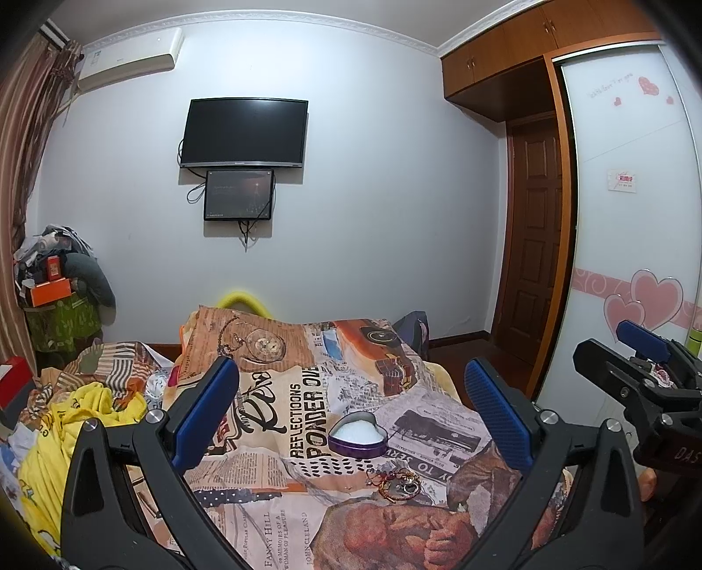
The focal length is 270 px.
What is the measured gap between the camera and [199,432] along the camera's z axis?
6.9 centimetres

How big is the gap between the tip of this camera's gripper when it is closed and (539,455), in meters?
0.098

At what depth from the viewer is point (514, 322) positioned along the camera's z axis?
6.408ft

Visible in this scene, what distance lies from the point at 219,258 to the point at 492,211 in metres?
2.143

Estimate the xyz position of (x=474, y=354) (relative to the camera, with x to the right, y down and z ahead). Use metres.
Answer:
(1.018, 0.596, 2.020)

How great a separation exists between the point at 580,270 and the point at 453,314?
1.263m

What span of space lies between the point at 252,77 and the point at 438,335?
2365 millimetres

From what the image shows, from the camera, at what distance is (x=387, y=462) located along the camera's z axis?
36.6 centimetres

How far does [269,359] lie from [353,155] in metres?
1.359

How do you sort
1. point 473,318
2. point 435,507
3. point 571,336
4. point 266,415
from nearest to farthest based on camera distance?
point 435,507 → point 266,415 → point 571,336 → point 473,318

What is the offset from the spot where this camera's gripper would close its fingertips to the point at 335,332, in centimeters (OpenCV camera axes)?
(-6.2, 15.3, 88.0)

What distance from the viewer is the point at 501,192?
2037 millimetres

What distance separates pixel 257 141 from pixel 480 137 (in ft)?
5.843

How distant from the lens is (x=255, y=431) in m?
0.404

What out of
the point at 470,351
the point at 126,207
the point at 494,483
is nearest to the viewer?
the point at 494,483

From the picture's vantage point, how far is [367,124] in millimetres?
1569

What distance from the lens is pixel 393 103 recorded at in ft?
5.203

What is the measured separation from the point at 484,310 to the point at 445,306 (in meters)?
0.500

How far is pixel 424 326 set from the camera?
5.617ft

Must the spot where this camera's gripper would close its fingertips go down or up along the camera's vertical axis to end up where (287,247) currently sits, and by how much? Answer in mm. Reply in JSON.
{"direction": "up", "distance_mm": 249}

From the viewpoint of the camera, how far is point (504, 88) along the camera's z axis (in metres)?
1.272

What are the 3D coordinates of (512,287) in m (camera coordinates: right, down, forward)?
(1.356, 0.043, 1.986)

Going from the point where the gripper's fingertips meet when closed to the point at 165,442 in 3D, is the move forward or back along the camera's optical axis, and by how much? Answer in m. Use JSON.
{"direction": "back", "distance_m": 0.074}

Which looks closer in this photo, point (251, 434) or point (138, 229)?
point (251, 434)

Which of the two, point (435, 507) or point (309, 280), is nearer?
point (435, 507)

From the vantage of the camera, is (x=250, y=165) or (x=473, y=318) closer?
(x=250, y=165)

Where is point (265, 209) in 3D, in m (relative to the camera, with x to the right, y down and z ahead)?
(-0.485, -0.411, 1.421)
